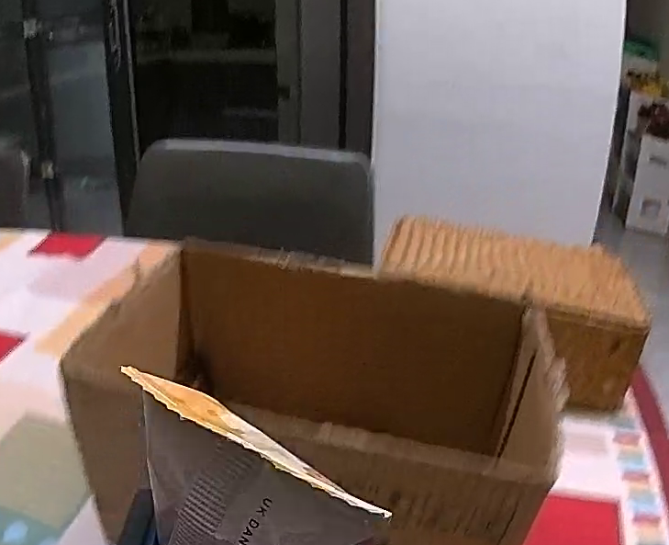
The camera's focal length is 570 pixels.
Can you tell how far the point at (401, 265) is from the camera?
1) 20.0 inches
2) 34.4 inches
1
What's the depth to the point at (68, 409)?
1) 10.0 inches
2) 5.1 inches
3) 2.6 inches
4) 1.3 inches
1
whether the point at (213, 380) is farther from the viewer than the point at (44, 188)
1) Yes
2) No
2
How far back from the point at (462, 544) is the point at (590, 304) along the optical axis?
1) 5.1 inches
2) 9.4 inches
2
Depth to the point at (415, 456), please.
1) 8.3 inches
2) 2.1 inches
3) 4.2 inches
1
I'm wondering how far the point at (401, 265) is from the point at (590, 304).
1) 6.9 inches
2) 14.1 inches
1
